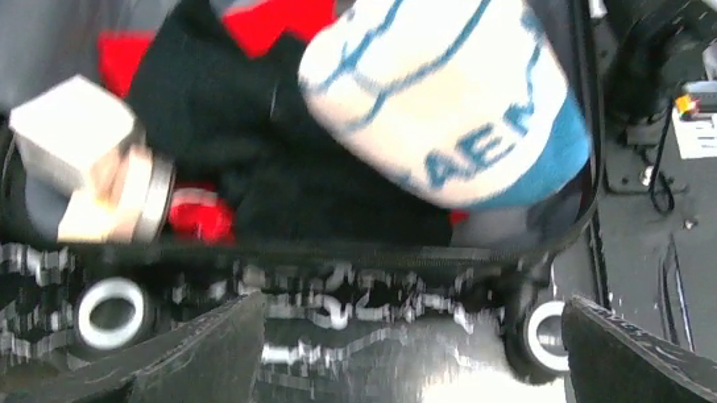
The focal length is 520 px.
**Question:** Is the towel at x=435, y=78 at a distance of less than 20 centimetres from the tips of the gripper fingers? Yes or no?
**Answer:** yes

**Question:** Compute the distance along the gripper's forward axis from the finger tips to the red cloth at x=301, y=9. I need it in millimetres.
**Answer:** The red cloth at x=301, y=9 is 404 millimetres ahead.

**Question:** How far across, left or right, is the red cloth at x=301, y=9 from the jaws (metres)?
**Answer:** Around 0.113 metres to the left.

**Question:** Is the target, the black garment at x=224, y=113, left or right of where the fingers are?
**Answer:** Left, that's it.

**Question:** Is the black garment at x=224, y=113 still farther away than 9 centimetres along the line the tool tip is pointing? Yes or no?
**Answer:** yes

